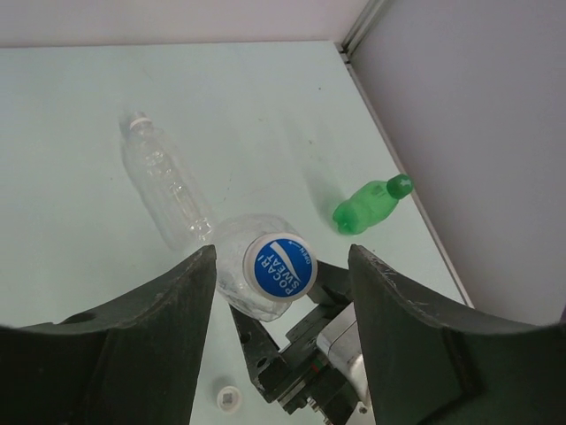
To centre the green bottle seen at (370, 205) by extending the frame, which side should I extend, right or left?
right
To come at the green bottle seen at (370, 205) from its side facing the gripper, should you approach it from its left or right, in the camera's view?
left
To grab the green cap seen at (400, 186), should the gripper head right or left in the camera's view?
right
If every pixel's x were replaced by width minus x, which side would the green cap seen at (400, 186) land on, right or left?
left
